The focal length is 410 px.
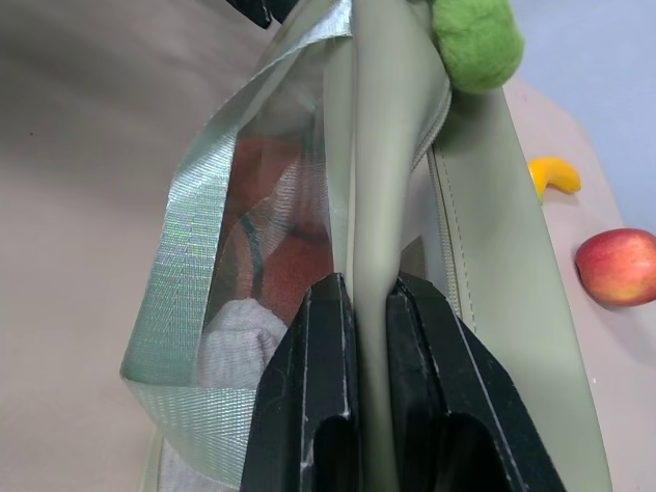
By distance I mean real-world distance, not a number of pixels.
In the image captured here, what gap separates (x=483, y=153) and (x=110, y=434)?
17.9cm

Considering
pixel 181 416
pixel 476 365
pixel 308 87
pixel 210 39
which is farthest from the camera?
pixel 210 39

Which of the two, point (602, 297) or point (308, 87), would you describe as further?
point (602, 297)

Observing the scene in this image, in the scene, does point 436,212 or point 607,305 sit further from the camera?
point 607,305

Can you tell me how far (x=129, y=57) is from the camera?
27.2 centimetres

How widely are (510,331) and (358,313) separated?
5.0cm

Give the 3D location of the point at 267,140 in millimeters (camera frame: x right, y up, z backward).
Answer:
(-23, 41, -159)

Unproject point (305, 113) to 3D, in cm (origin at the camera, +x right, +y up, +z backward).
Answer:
(-0.8, 4.9, -15.3)

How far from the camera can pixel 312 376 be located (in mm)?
63

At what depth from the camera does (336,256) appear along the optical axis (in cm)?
9.3

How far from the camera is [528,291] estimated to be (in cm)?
11.0

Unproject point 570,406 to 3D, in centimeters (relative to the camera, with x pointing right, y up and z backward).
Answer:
(5.8, -3.9, -9.9)

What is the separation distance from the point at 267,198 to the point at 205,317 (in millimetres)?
52

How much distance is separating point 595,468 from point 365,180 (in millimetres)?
84

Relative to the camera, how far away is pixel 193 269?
134 mm

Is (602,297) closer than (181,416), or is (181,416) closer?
(181,416)

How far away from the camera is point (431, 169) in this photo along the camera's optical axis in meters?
0.126

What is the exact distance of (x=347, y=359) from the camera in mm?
66

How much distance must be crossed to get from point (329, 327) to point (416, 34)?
0.272 ft

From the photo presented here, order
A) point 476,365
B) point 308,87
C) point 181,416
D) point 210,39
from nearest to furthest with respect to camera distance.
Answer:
point 476,365, point 181,416, point 308,87, point 210,39

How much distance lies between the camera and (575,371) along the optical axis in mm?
103

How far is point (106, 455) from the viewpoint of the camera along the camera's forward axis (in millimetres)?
165

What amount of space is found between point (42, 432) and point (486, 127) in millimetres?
198
